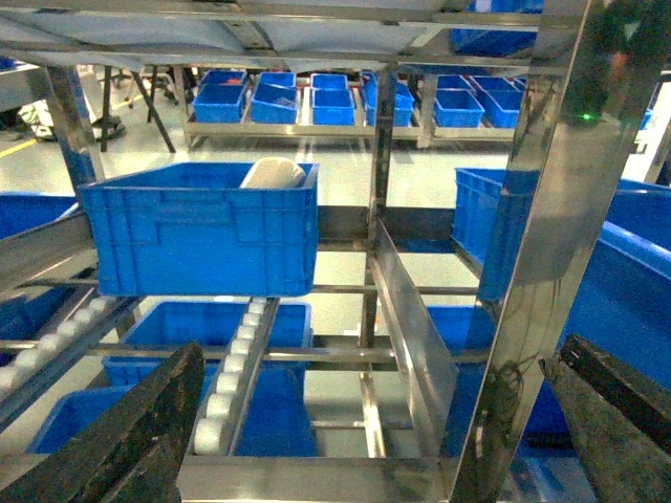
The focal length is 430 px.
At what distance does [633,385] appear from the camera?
0.257 feet

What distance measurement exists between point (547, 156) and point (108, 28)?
50.1 cm

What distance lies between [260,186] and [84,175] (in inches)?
15.42

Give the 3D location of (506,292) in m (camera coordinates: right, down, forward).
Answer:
(0.083, 0.016, 0.221)

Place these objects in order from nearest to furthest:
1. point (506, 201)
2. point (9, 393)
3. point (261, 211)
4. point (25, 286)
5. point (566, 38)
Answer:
point (566, 38)
point (506, 201)
point (9, 393)
point (261, 211)
point (25, 286)

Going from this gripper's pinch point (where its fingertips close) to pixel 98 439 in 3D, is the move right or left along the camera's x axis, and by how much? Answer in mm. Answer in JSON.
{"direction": "left", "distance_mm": 49}

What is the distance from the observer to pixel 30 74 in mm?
784

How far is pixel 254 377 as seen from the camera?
0.494 m

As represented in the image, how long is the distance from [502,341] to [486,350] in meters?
0.013

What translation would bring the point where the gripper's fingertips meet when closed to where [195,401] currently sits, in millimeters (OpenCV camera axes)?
(-42, 8, -7)

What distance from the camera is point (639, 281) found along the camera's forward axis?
1.110ft

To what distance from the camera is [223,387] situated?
43.7 centimetres

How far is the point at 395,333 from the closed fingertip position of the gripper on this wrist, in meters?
0.563

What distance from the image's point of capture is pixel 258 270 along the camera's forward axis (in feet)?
1.998

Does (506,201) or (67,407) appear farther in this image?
(67,407)

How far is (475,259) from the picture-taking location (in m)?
0.837

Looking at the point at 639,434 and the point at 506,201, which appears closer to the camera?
the point at 639,434

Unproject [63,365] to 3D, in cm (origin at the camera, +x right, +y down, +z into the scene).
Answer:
(-33.8, 12.3, 50.3)

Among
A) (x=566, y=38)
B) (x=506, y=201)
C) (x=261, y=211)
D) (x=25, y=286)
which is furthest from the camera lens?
(x=25, y=286)

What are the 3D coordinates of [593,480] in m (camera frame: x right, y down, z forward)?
(0.052, 0.046, 0.089)

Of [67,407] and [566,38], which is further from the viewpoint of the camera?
[67,407]

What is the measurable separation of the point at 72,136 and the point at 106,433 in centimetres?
100.2

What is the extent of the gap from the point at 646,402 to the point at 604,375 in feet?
0.034

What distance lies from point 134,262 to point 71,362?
15.3cm

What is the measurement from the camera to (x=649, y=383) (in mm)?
79

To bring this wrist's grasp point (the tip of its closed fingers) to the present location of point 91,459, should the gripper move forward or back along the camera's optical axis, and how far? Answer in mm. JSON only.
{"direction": "back", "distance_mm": 35}

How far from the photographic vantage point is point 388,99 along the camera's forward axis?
90.1cm
